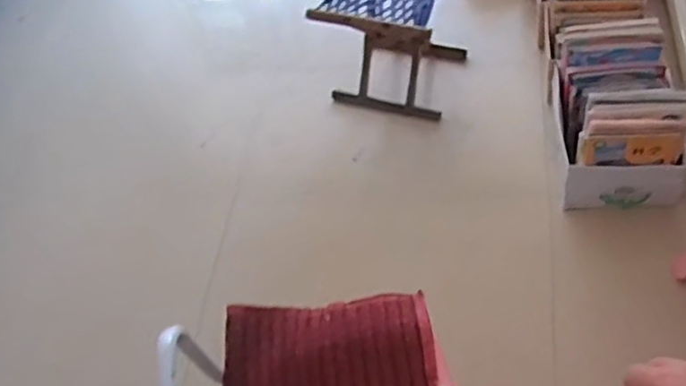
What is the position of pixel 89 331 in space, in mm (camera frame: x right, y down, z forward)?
(-567, 324, 1626)

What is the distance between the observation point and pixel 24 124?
2.197 metres

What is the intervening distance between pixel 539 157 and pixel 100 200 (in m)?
1.151

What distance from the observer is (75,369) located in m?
1.575

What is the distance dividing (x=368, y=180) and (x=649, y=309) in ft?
2.623

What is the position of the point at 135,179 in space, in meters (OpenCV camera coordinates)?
(-0.545, -0.032, 1.927)

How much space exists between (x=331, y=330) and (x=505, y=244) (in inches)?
25.44

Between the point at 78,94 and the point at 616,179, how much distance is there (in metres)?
1.754

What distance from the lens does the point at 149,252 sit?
1.779m

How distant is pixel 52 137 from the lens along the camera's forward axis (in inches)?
88.53

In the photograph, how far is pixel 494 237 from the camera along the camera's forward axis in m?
1.627

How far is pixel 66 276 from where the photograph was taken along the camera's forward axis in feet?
5.400

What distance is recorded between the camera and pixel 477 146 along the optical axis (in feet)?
5.814

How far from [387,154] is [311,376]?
0.874 meters

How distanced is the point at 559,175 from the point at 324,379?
852 mm

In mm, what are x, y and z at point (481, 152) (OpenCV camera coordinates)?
(382, -108, 1759)

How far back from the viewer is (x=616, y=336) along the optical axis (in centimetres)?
142.9

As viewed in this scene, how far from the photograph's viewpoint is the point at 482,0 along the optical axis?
2182 millimetres
